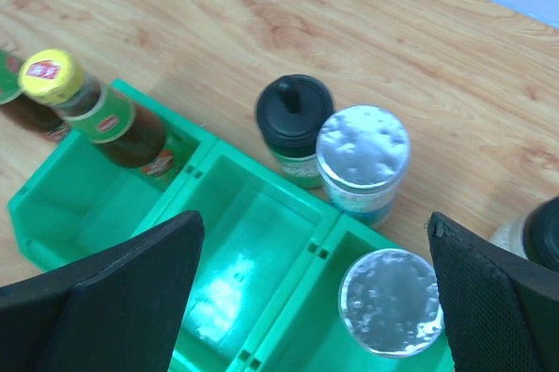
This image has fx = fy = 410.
1. Lateral offset direction of the shaker at (x=362, y=141) relative to the TCP: left or right? Reply in plain English.
Confirmed: right.
2. Along the approach vector, what's the offset from the TCP to the shaker at (x=362, y=141)? Reply in plain English.
Something like 9.4 cm.
3. Hey, is the cap at (x=53, y=73) within 10 cm of your fingertips right now?
No
